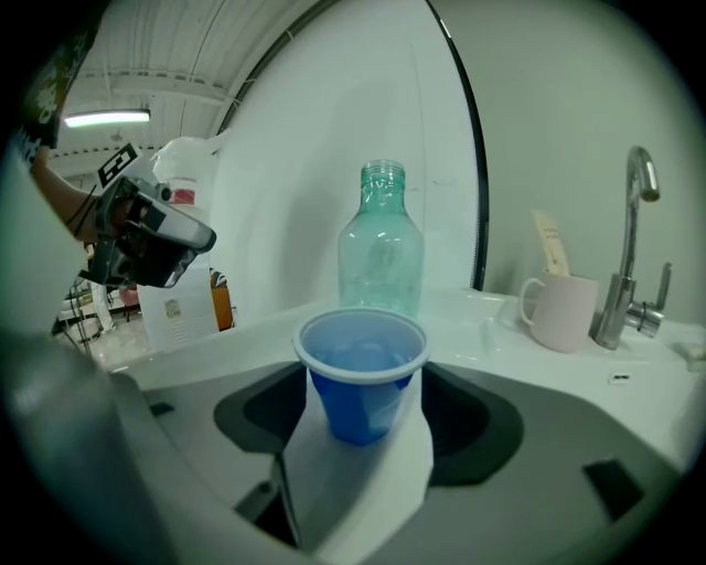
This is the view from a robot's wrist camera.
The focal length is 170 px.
the small blue cup at (361,381) to pixel (234,153) dist	181.3 cm
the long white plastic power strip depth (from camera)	not in view
